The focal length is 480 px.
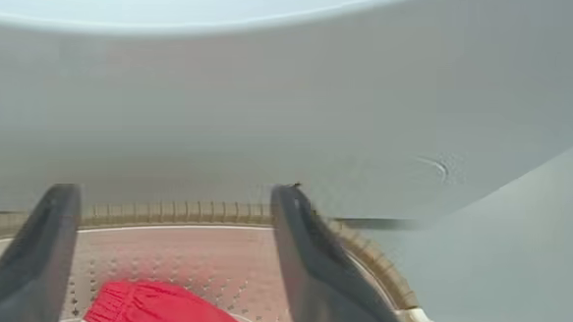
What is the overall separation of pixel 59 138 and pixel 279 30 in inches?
4.74

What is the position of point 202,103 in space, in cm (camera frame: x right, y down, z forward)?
(-3.6, -2.5, 20.9)

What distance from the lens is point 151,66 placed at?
0.18m

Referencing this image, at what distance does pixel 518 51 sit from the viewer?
0.21m

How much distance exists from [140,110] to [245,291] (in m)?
0.13

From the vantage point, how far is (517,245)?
459 millimetres

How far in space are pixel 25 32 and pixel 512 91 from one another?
0.697ft

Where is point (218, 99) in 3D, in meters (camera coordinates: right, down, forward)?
(-0.029, -0.026, 0.208)

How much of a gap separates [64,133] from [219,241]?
9.2cm

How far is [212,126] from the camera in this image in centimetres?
22.9

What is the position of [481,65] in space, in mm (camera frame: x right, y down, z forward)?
(79, -40, 217)

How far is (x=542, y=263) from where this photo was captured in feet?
1.51

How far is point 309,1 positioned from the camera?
16.6 cm

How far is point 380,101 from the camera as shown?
232 millimetres

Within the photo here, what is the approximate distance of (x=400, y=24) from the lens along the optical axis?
0.18m

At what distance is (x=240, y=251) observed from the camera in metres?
0.25

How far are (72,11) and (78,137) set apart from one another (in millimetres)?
84
